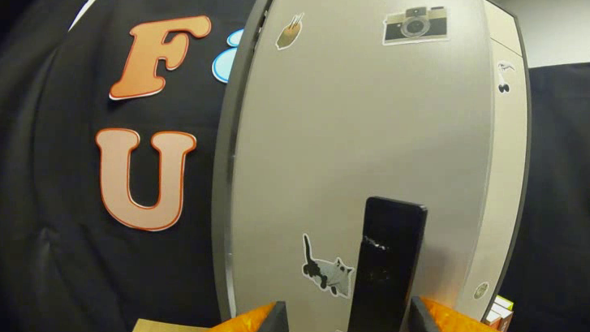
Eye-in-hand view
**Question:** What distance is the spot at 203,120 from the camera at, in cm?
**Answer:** It's about 64.2 cm away.

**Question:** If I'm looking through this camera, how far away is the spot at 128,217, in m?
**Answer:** Somewhere near 0.607 m.

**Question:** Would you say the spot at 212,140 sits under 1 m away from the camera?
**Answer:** yes

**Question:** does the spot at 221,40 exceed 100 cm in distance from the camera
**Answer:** no

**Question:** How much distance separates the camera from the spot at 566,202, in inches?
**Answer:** The camera is 24.6 in from the spot at 566,202.

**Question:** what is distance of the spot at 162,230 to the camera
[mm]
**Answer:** Roughly 630 mm.

